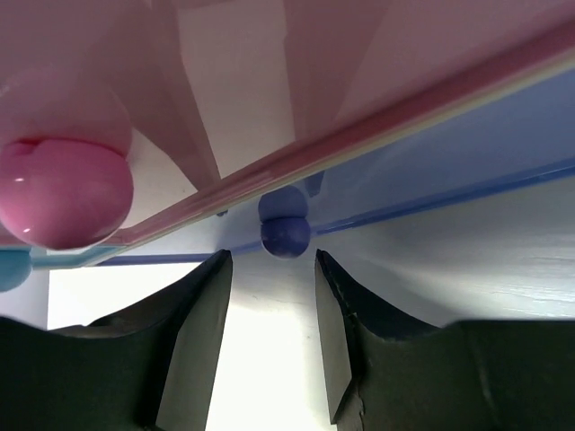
Q1. is the blue knob near (286, 232) nearer to camera compared to the pink knob near (62, 192)
True or false?
A1. false

Q2. Is the spot at (510, 229) farther from the camera than the teal knob near (10, 270), or is it the other way around?
A2. teal knob near (10, 270)

Q3. What distance separates the spot at (342, 250) from the camera? I need it in metres. No need to be exact. Number only.
A3. 0.16

Q4. Not the pixel distance, the real one: how far is the pink knob near (62, 192) from the blue knob near (286, 232)? I need it in metres. No need to be exact. Number only.
A4. 0.08

Q5. Range to the spot at (552, 283)? I need it in metres. No need to be exact. Number only.
A5. 0.10

Q6. Find the depth of the spot at (375, 285). I need it in metres. No need to be exact. Number only.
A6. 0.15

